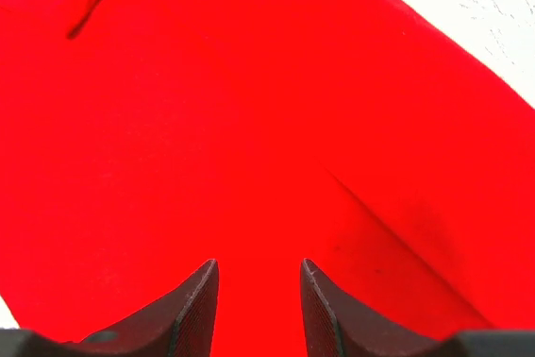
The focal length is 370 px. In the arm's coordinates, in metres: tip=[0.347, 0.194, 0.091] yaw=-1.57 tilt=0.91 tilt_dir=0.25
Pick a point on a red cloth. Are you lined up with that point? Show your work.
Red cloth: at (163, 141)
Where the gripper would land, going straight down: (298, 253)
Error right in the image ≈ -0.092 m
Error up in the image ≈ 0.072 m
Image right, in the arm's axes = (cos(yaw), sin(yaw)) = (cos(-1.57), sin(-1.57)) = (0.001, -1.000)
Image up, in the arm's axes = (-sin(yaw), cos(yaw)) = (1.000, 0.001)
Move = error right × image right + error up × image up = -0.092 × (0.001, -1.000) + 0.072 × (1.000, 0.001) = (0.072, 0.092) m
New position = tip + move = (0.347, 0.194) + (0.072, 0.092) = (0.419, 0.286) m
Distance to move = √(0.072² + 0.092²) = 0.117 m
Lined up (within 0.02 m)? 0.117 ≥ 0.02, so no
